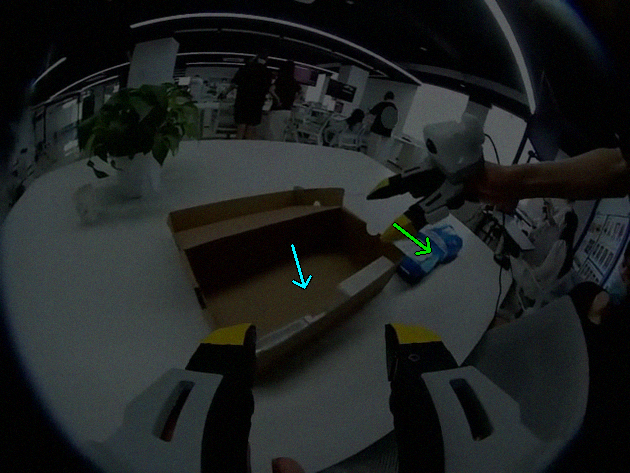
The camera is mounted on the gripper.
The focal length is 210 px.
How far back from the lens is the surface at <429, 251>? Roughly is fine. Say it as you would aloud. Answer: eighteen inches
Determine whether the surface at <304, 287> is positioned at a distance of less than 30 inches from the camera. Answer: yes
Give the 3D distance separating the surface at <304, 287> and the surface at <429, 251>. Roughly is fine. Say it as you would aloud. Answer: twelve inches
